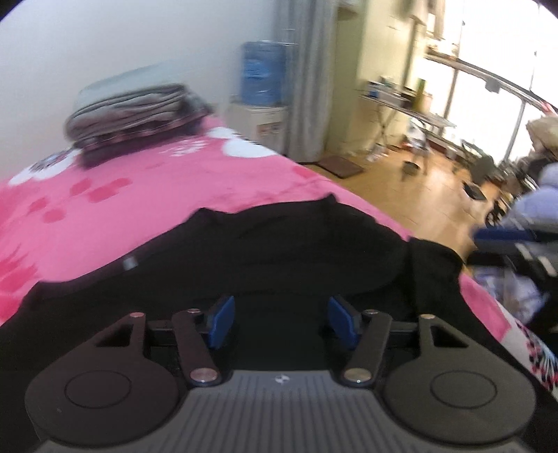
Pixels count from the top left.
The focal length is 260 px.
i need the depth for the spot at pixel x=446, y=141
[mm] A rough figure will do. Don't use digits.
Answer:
Two thousand two hundred sixty-nine millimetres
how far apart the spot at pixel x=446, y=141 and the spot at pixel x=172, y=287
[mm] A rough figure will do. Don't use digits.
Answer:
Two thousand nine hundred eighty-four millimetres
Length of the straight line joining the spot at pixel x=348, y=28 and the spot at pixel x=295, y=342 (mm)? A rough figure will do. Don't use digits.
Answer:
One thousand eight hundred fifty-eight millimetres
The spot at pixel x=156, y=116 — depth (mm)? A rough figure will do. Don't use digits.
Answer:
Four hundred millimetres
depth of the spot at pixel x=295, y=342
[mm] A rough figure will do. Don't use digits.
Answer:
One hundred seventy-four millimetres
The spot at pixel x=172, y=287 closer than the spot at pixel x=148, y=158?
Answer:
Yes
